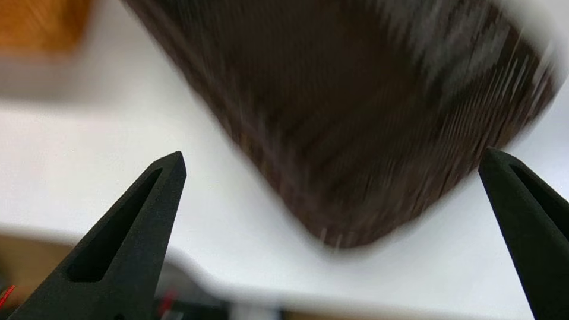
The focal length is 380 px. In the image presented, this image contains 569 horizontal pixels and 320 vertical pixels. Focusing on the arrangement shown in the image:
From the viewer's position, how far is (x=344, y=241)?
22.7 cm

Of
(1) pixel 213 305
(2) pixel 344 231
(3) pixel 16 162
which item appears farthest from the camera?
(3) pixel 16 162

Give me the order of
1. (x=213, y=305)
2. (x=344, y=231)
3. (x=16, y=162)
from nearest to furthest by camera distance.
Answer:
(x=344, y=231), (x=213, y=305), (x=16, y=162)

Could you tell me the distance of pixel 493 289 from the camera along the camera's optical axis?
0.974 ft

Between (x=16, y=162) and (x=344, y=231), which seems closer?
(x=344, y=231)

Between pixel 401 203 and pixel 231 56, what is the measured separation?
20.8 centimetres

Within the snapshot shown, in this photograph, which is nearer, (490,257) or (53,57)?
(490,257)

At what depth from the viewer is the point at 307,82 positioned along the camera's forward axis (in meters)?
0.340

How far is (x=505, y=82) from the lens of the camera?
0.841 ft

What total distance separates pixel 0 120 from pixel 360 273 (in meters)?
0.357

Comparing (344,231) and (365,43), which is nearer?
(344,231)

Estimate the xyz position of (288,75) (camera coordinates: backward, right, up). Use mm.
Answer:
(-343, 4, 74)

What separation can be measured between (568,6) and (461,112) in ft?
0.573

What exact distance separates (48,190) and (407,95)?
0.328 metres

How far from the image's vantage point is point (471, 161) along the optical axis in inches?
9.15

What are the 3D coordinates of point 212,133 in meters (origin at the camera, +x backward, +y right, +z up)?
(-0.346, -0.063, 0.023)

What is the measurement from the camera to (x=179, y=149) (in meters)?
0.345

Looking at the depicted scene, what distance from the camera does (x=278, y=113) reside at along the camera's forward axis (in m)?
0.336

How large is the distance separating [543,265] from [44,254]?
0.367 metres

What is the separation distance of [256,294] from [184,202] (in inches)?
3.96

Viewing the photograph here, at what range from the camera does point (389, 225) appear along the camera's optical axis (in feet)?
0.747

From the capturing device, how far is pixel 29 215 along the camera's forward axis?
343mm

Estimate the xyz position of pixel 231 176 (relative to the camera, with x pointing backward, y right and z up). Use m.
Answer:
(-0.336, -0.045, -0.014)
